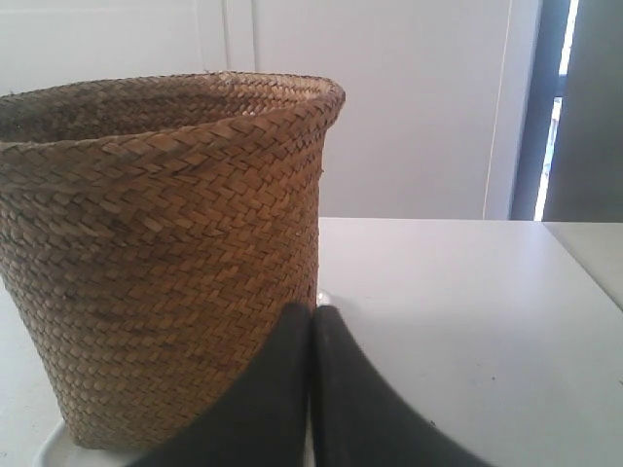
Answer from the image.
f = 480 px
How far from the camera would you say pixel (73, 54) is? (Unit: cm) Return JSON.

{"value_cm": 102.3}

How far from the camera would you say pixel (310, 87) is? (Unit: cm) Return JSON.

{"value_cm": 36.6}

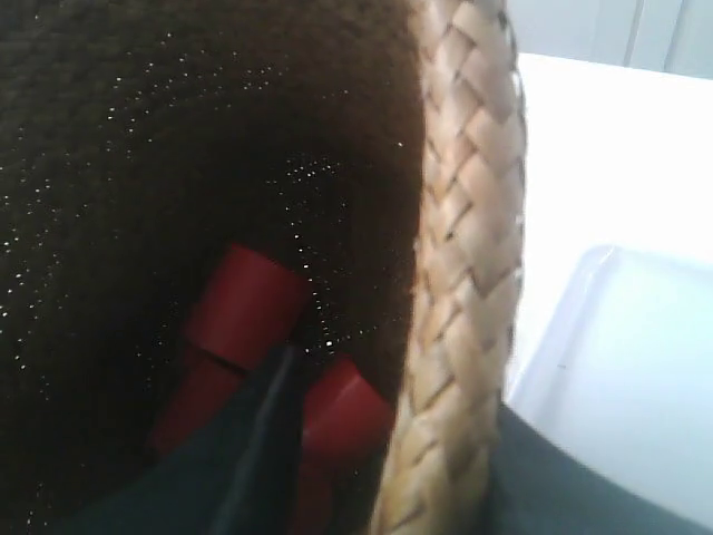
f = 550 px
How far from the camera would you say pixel (663, 435) is? (Unit: cm) Return JSON.

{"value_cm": 32.6}

How far from the camera would you say pixel (628, 475) is? (Unit: cm) Return JSON.

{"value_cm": 31.5}

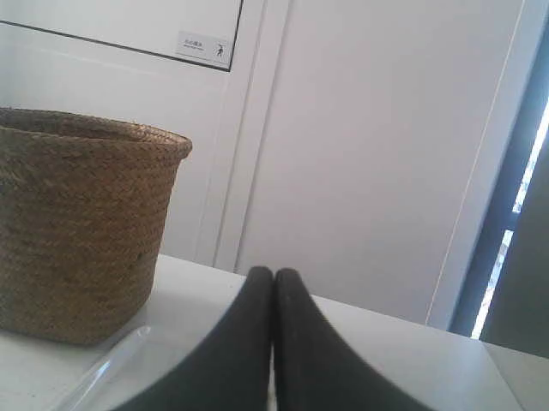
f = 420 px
How far from the camera would you say pixel (144, 90) is? (Unit: cm) Return JSON.

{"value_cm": 107.3}

How far from the camera would you say pixel (266, 216) is? (Unit: cm) Return JSON.

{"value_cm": 107.8}

